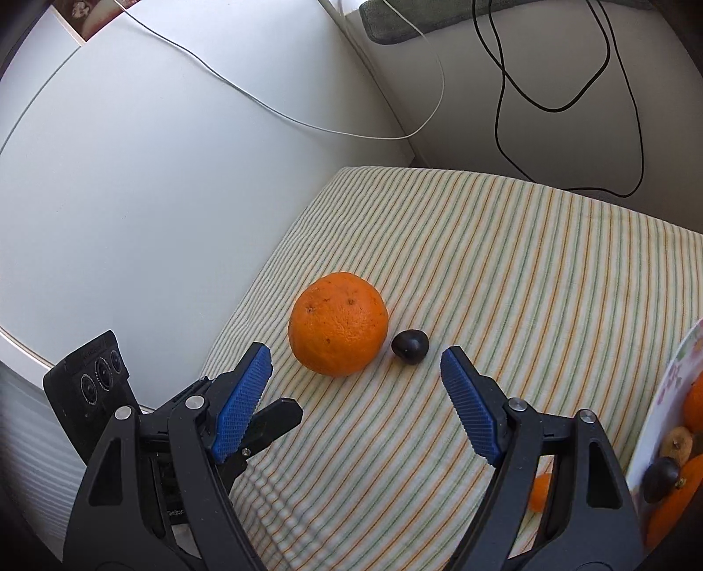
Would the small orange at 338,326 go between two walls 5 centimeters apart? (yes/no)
No.
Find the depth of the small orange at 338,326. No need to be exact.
6 inches.
